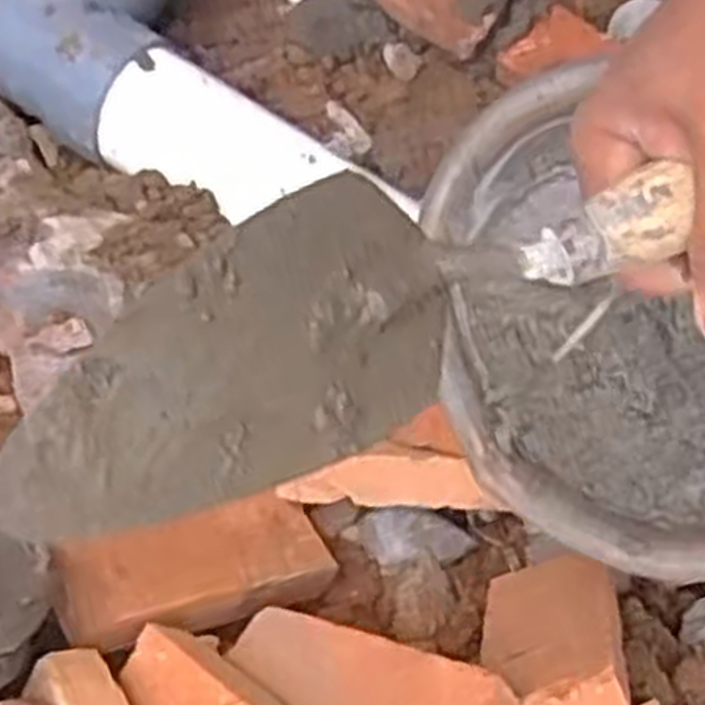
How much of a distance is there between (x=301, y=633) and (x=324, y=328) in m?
0.413

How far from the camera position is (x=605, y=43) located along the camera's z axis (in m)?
1.146

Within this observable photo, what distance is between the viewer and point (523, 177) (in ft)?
1.884

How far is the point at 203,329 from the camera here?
12.26 inches

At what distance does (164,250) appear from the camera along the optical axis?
3.038ft

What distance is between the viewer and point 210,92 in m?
1.010

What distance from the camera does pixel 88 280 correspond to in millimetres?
877

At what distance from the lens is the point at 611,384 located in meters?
0.557

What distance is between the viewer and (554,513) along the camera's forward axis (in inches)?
21.92

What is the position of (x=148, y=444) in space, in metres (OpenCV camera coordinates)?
(-0.053, 0.026, 0.307)

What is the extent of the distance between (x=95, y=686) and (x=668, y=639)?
383 mm

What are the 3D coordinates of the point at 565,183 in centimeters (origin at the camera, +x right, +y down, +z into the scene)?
(11.0, -8.5, 56.5)

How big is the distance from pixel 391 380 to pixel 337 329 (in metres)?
0.026

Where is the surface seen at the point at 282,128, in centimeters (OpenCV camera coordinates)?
(-5.3, -18.4, 98.3)

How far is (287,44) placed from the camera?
1.175 metres
